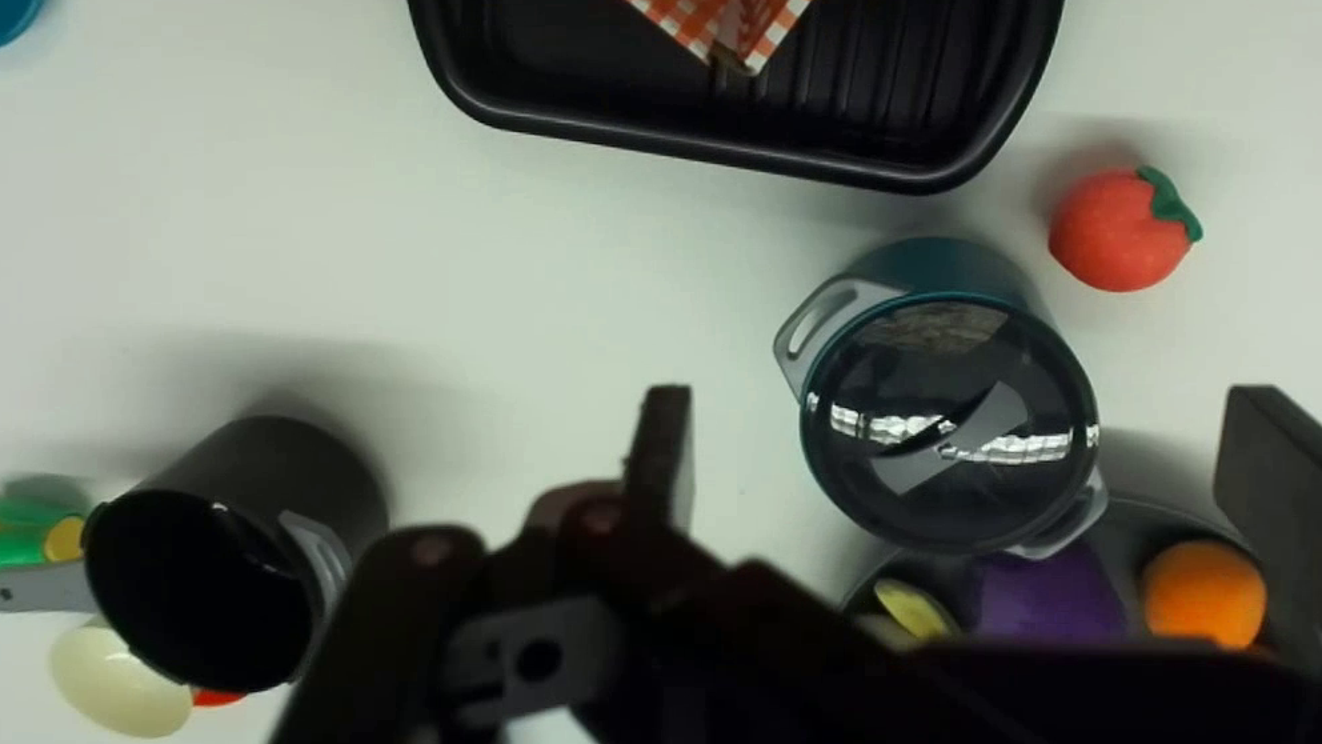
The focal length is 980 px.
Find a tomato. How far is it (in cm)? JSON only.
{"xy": [1118, 231], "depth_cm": 38.6}
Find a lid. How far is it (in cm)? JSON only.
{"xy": [885, 506], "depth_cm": 39.0}
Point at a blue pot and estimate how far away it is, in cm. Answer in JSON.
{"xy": [938, 266], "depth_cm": 39.3}
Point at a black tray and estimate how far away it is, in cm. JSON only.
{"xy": [706, 147], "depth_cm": 40.8}
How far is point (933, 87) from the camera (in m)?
0.415
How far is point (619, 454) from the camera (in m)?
0.504
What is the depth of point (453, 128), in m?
0.444
